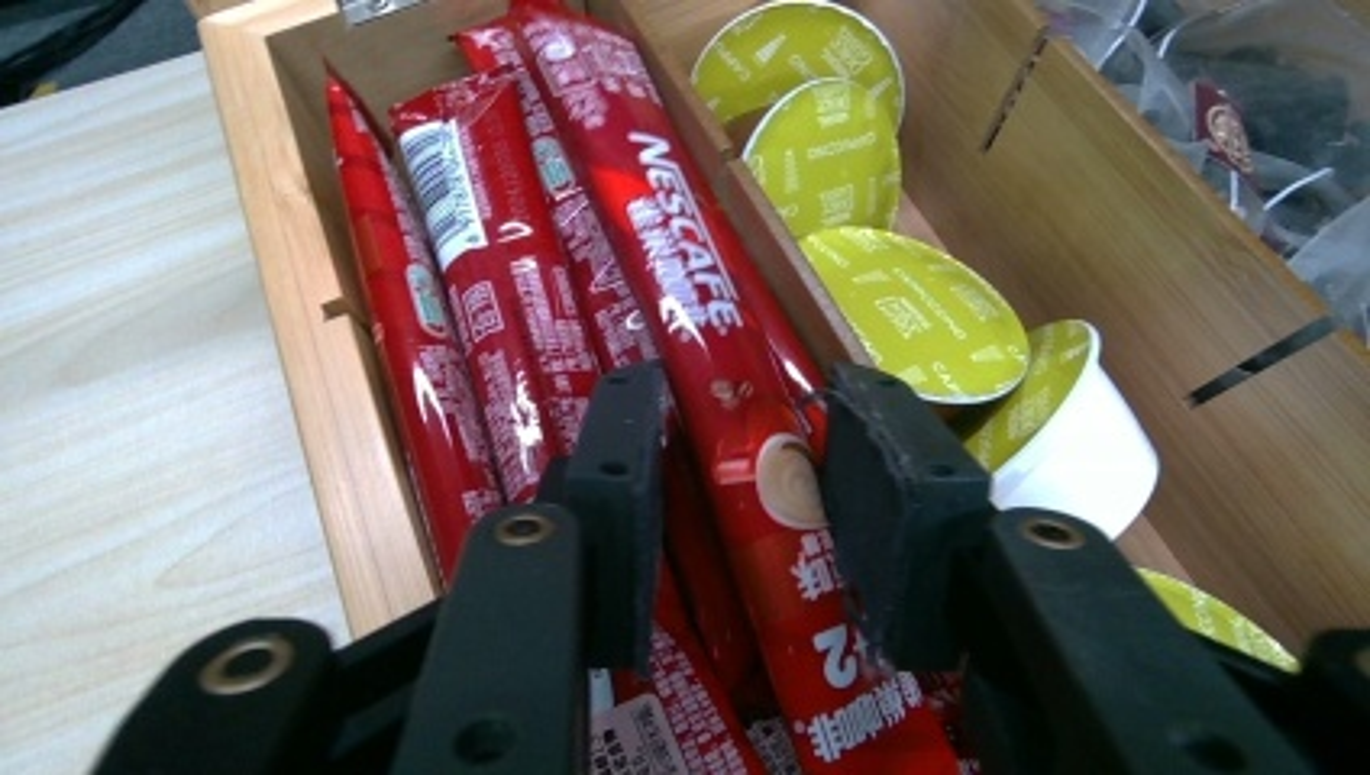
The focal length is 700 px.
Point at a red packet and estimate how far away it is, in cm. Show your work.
Location: (411, 318)
Edges: (372, 332), (447, 311)
Apparent span = √((447 - 372)² + (332 - 311)²) = 78 px
True span ≈ 1.2 cm
Distance = focal length × true span / apparent span = 700 × 1.2 / 78 = 10.8 cm
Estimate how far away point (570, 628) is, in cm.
5.6
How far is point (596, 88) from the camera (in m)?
0.13
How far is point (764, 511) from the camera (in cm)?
9.1
